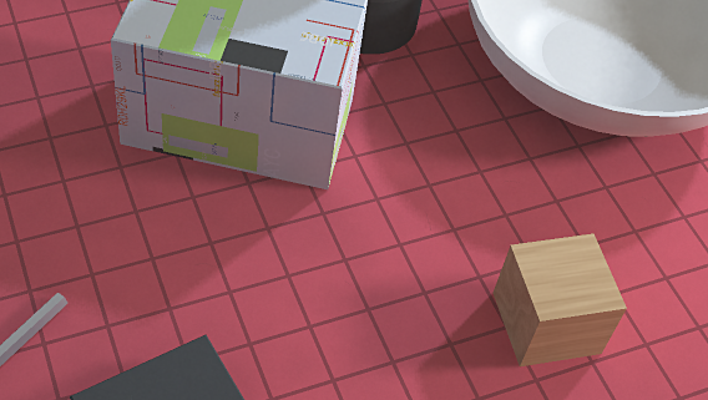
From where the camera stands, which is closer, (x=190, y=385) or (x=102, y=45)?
(x=190, y=385)

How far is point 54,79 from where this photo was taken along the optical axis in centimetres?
60.6

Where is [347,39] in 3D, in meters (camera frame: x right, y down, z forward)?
(-0.003, -0.077, 0.537)

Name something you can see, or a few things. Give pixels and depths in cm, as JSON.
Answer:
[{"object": "cube", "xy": [557, 299], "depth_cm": 50.5}, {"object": "bowl", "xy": [623, 15], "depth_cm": 67.5}, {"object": "box", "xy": [237, 69], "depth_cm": 52.1}]

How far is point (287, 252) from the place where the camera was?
554 mm

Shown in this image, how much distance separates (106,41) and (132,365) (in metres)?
0.206

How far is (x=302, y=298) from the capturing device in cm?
53.9

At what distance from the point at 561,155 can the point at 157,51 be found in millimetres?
225

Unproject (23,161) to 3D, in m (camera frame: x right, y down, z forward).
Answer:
(-0.169, -0.020, 0.571)

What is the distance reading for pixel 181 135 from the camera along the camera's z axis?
0.567 m

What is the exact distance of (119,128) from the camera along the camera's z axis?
57.3 cm

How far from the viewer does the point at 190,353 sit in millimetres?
488

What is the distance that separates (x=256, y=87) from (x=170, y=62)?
0.138 feet

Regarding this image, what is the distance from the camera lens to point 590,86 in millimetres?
638

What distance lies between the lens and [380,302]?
0.543 metres

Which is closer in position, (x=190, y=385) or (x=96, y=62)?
(x=190, y=385)

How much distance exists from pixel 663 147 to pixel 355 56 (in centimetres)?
18.1
